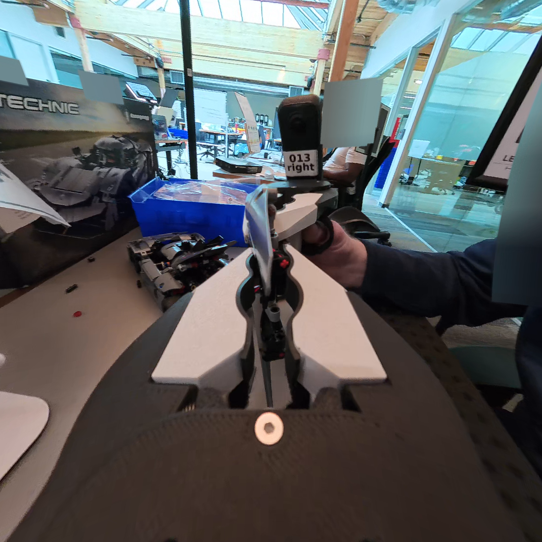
Can you tell how far the surface at (514, 1) is from the camera? [metres]
2.529 m
What's the camera depth reading for the surface at (229, 0)? [metres]
4.730 m
Tell which is farther away: the surface at (15, 3) or the surface at (440, 360).
The surface at (15, 3)
If you measured straight from the surface at (15, 3) to the surface at (514, 1) with a ruler, what would you get? [metres]
8.532 m
the surface at (440, 440) vs the surface at (185, 310), which is further away
The surface at (185, 310)
In this picture, how far from the camera is the surface at (536, 421)? [metres]
0.251 m
how far away is the surface at (185, 310) from the surface at (229, 0)
[metres]
7.357 m
